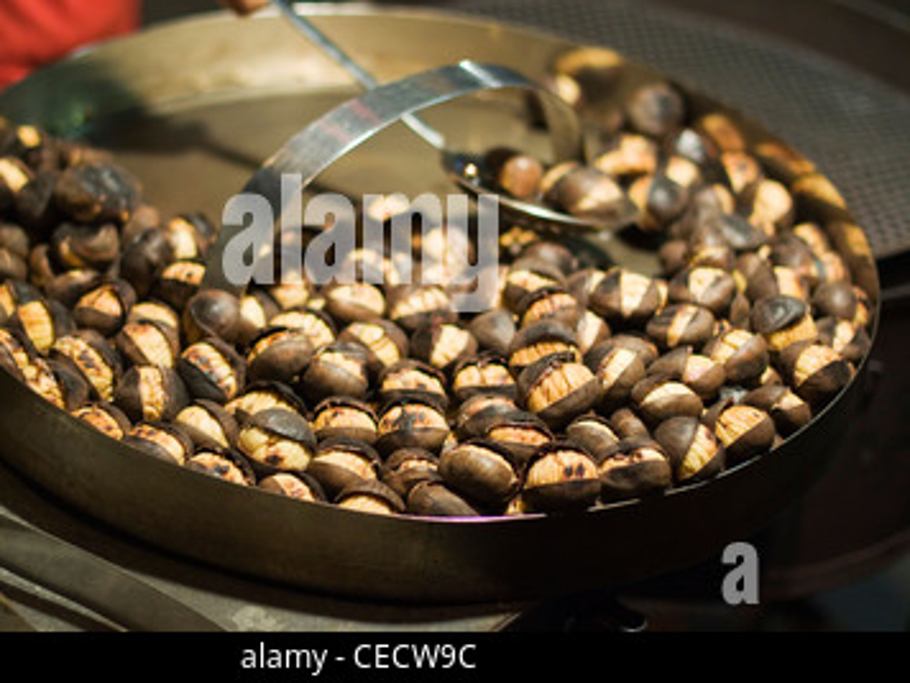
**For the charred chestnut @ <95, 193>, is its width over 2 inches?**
No.

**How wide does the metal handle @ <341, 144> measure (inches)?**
0.8

